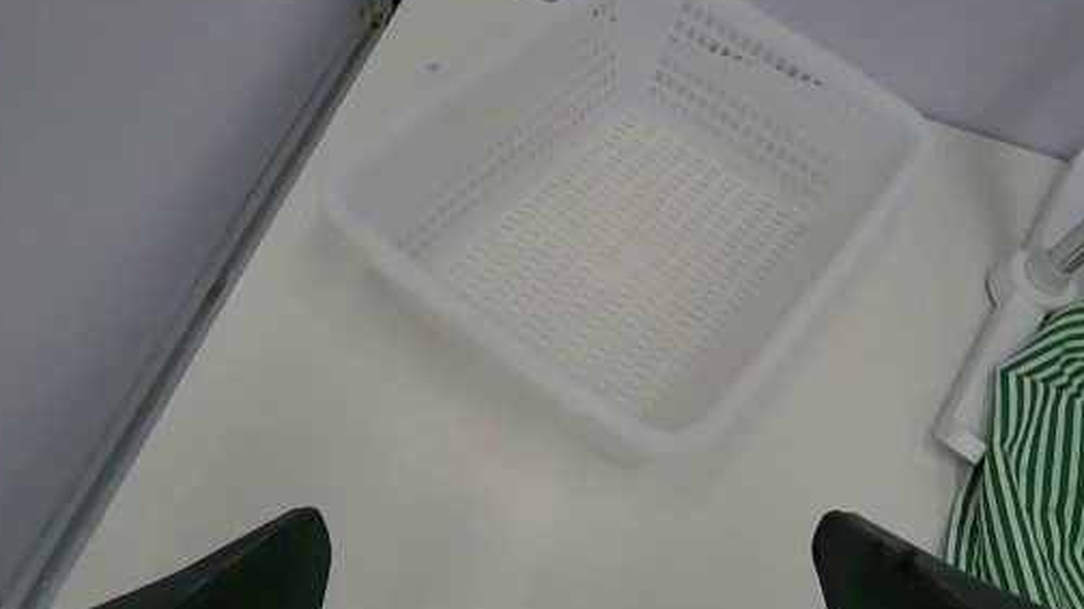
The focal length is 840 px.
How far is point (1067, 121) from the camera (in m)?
0.714
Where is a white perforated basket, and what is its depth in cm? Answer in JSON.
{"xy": [482, 332], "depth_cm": 43.0}
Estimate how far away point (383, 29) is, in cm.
72.1
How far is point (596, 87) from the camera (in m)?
0.635
